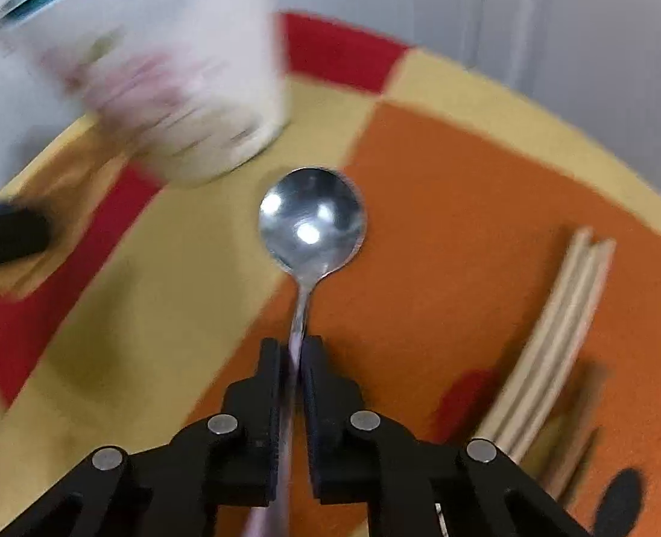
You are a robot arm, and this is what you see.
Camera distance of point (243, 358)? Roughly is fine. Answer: The camera is separated from point (243, 358) by 13 centimetres.
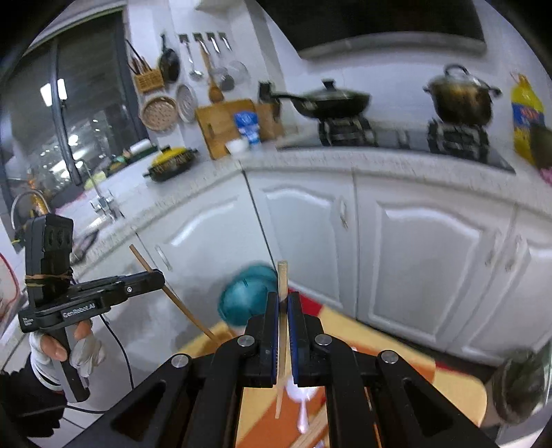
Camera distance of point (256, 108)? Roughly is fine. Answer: The camera is separated from point (256, 108) by 94 centimetres.
